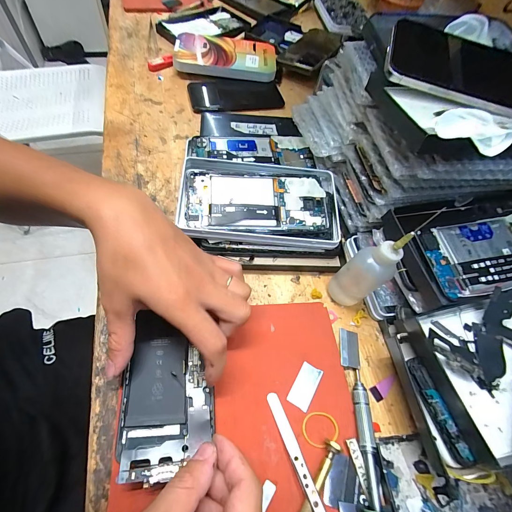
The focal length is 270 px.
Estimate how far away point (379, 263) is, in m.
0.232
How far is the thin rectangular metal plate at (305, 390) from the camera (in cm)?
24.6
